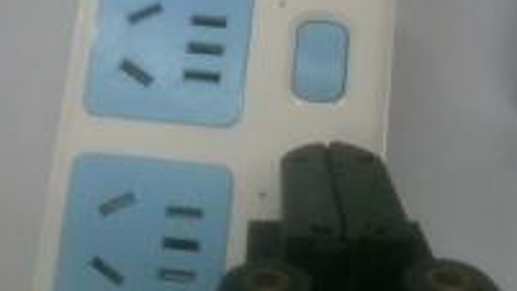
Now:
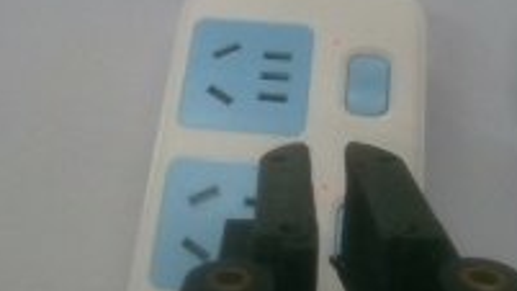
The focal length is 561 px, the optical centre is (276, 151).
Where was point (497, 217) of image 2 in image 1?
[470, 208]
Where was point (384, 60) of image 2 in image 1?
[342, 28]
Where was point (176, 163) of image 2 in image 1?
[82, 163]
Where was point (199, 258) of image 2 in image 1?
[112, 281]
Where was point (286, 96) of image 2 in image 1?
[219, 74]
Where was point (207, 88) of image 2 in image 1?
[120, 64]
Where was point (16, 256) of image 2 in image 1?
out of view
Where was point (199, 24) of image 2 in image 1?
out of view
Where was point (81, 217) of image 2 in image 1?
out of view
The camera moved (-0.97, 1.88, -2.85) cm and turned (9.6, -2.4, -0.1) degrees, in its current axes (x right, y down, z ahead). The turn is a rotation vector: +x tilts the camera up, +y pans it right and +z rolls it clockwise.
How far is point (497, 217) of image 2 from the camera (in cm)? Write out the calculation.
In image 1: (470, 208)
Lens distortion: small
With the camera's turn undone = (470, 208) rotated by (-9.6, 2.4, 0.1) degrees = (503, 308)
Parallax in y = 308 - 217 = 91 px
Pixels from centre = 308 - 151 = 157 px
Depth = (focal length · move down - pixels from centre · move ahead) / parallax = (561 · 1.88 - 157 · (-2.85)) / 91 = (1054.68 - (-447.45)) / 91 = 1502.13 / 91 = 16.5 cm
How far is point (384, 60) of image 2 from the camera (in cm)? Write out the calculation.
In image 1: (342, 28)
Lens distortion: small
With the camera's turn undone = (342, 28) rotated by (-9.6, 2.4, 0.1) degrees = (364, 124)
Parallax in y = 124 - 60 = 64 px
Pixels from centre = 124 - 151 = -27 px
Depth = (focal length · move down - pixels from centre · move ahead) / parallax = (561 · 1.88 - (-27) · (-2.85)) / 64 = (1054.68 - 76.95) / 64 = 977.73 / 64 = 15.3 cm
